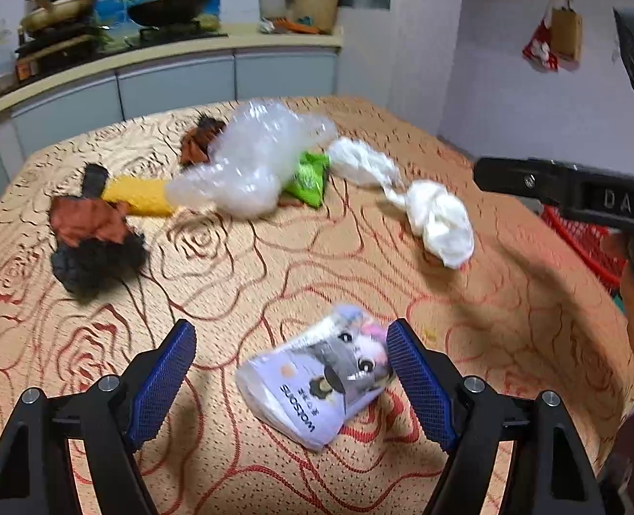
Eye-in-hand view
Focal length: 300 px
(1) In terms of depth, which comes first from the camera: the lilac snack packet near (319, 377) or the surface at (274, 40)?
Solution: lilac snack packet near (319, 377)
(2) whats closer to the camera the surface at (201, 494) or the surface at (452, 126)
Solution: surface at (201, 494)
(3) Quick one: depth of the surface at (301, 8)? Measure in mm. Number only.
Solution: 866
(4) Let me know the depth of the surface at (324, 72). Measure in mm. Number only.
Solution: 912
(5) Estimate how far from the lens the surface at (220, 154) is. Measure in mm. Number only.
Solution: 195
